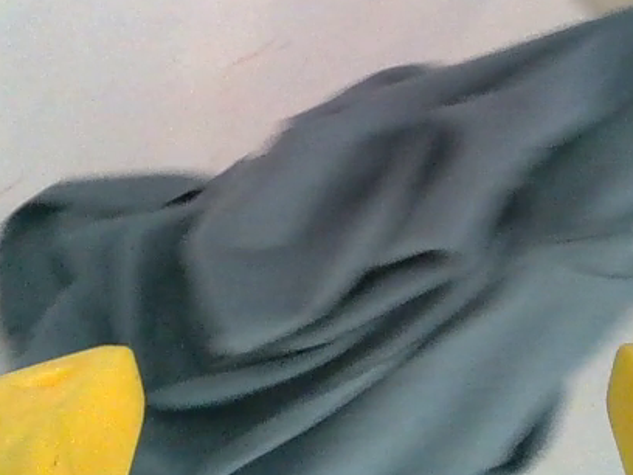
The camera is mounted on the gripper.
<question>How far to the side of the end effector does the cloth at x=356, y=314 lie?</question>
<answer>0.6 cm to the left.</answer>
<question>What's the remaining forward stroke to the cloth at x=356, y=314?</question>
<answer>10.0 cm.</answer>
